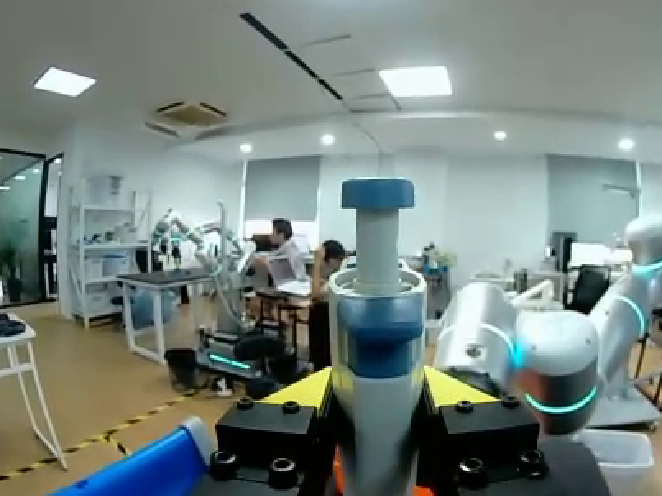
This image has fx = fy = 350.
### Depth estimate for the spot at pixel [445, 173], please.
around 5.05m

### Range to the spot at pixel [312, 311]?
around 2.52m

### hey which is further back, the spot at pixel [299, 138] or the spot at pixel [275, 199]
the spot at pixel [275, 199]

### Estimate the distance from the camera to the spot at pixel [176, 173].
around 5.26m

